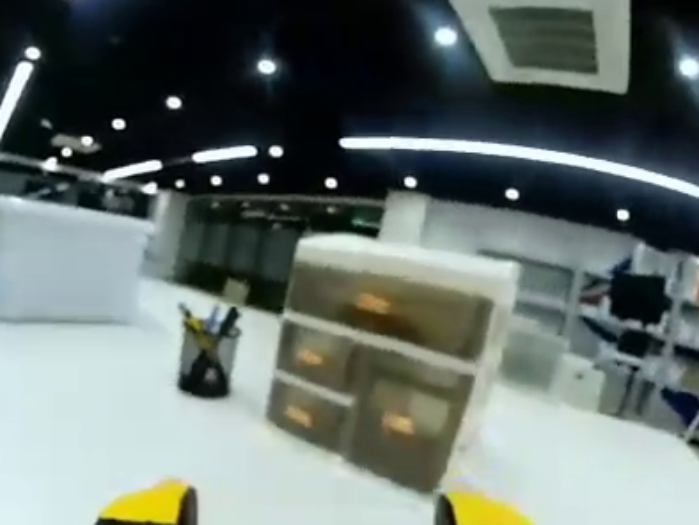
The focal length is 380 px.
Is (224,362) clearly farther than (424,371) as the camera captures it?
Yes

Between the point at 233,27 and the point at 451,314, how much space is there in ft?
10.962

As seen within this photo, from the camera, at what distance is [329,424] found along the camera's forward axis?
0.378 meters

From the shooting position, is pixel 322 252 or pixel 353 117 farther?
pixel 353 117

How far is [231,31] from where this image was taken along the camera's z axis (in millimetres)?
2737

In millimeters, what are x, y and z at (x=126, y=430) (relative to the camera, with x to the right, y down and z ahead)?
(-233, 169, 314)

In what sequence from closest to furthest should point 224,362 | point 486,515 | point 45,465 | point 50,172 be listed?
point 486,515
point 45,465
point 224,362
point 50,172

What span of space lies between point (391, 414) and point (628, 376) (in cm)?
308.4

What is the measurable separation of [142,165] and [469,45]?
5538 mm

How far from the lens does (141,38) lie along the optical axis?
9.027 feet

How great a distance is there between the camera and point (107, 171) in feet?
17.740

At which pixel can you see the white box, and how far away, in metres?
(66, 258), 0.614 metres

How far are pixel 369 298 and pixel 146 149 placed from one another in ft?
20.802

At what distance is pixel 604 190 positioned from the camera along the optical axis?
3.903 meters

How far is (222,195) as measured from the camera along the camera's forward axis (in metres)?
5.887

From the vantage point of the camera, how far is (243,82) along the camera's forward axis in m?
3.622

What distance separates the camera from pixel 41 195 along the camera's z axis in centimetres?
480.0

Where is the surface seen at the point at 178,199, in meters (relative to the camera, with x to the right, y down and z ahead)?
(-2.914, -1.168, 5.984)
